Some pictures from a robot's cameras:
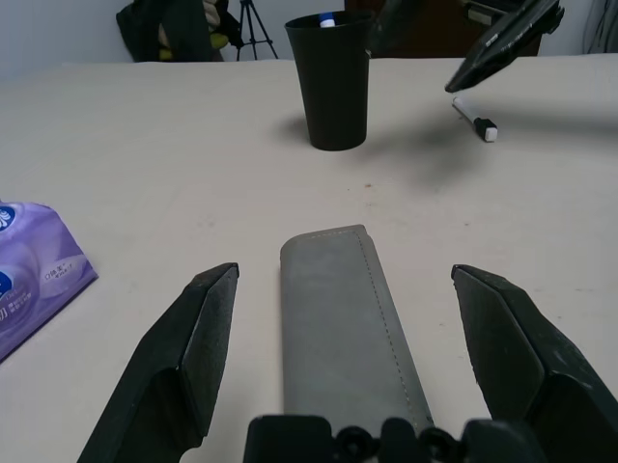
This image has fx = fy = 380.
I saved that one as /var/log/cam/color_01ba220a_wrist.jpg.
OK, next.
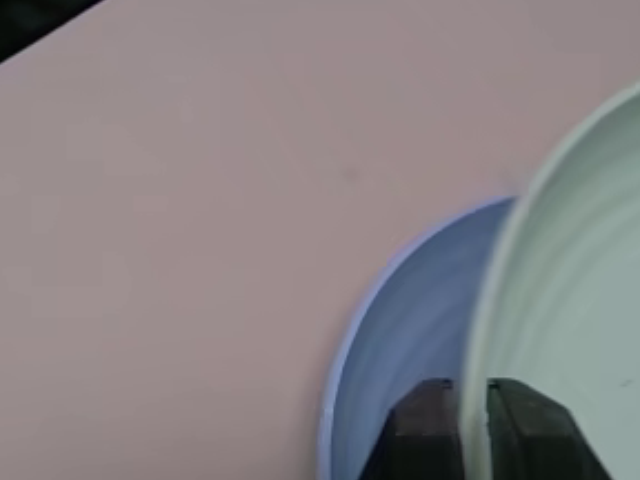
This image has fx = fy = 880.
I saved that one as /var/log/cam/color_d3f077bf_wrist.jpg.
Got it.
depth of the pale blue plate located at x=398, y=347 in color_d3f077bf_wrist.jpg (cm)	20.7
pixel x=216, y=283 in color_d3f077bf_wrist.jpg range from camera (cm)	22.9
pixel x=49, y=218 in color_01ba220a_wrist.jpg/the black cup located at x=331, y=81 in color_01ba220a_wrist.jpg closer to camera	pixel x=49, y=218 in color_01ba220a_wrist.jpg
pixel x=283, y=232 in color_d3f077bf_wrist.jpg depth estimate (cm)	24.5
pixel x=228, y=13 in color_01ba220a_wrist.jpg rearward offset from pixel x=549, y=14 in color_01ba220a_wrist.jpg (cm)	157.7
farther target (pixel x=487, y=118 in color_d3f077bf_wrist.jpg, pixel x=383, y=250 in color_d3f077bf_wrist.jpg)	pixel x=487, y=118 in color_d3f077bf_wrist.jpg
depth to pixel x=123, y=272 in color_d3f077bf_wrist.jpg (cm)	22.6
